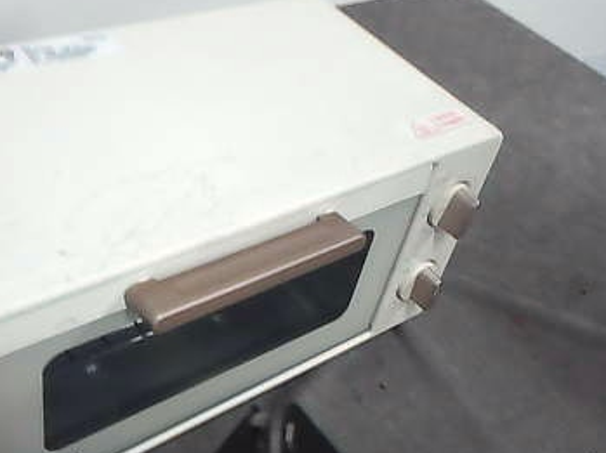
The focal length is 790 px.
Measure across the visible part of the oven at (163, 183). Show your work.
Actual size ~ 27.0 cm
Edges: (88, 33), (267, 390)
Size in pixels = sqrt((267 - 88)**2 + (390 - 33)**2) = 399 px
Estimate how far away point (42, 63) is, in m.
0.470
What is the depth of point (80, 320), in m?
0.370
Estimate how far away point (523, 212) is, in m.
0.806
